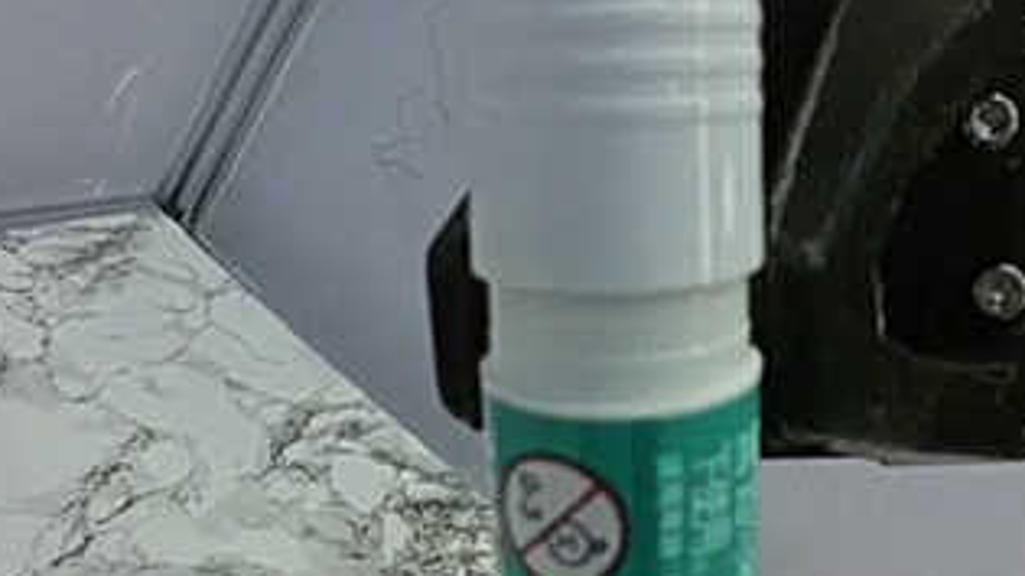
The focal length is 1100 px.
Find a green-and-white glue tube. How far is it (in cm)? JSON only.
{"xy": [610, 66], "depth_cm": 6.4}
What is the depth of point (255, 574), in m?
0.498
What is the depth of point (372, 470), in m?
0.633
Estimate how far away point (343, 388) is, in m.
0.689
